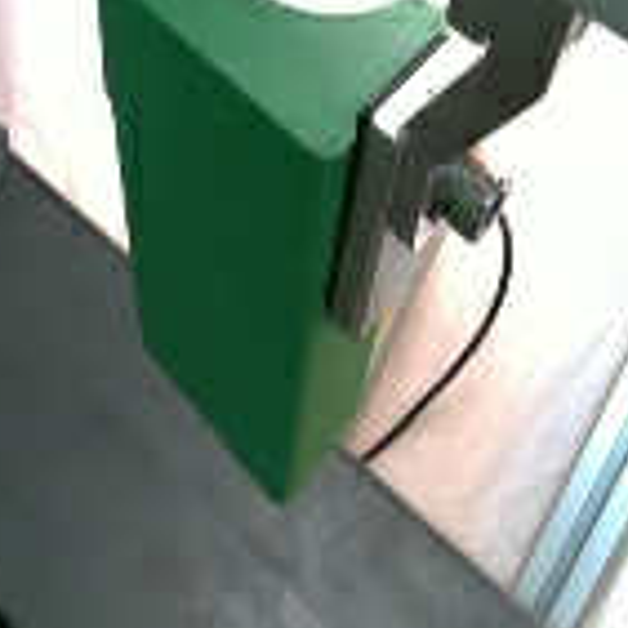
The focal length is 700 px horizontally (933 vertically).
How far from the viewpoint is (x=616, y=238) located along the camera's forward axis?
52.0cm

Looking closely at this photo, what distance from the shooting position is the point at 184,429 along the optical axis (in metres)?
0.45

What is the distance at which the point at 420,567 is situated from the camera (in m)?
0.43

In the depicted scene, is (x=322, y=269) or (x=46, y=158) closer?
(x=322, y=269)

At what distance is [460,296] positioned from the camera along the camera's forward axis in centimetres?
55.9

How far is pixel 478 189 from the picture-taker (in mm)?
103

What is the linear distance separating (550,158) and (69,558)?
397 millimetres

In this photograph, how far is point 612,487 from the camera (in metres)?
0.48

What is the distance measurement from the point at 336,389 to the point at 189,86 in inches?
2.49

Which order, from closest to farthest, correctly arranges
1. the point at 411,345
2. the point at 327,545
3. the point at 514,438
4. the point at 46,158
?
the point at 327,545 < the point at 514,438 < the point at 411,345 < the point at 46,158

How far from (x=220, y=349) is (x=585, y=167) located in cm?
44.1

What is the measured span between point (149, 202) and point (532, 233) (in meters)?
0.44

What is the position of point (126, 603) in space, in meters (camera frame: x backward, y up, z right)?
(-0.388, -0.125, -0.107)

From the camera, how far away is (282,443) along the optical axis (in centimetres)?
15.5

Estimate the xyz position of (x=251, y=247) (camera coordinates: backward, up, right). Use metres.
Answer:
(-0.127, 0.009, -0.012)

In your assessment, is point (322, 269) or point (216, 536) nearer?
point (322, 269)

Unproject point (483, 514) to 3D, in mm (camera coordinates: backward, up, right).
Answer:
(-527, -108, 119)

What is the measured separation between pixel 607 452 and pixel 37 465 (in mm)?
369

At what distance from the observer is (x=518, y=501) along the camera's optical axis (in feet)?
1.71

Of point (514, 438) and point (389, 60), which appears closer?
point (389, 60)

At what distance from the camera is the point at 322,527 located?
43.2 centimetres

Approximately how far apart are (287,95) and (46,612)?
34.3cm

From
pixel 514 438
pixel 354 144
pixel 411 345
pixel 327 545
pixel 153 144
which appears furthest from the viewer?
pixel 411 345
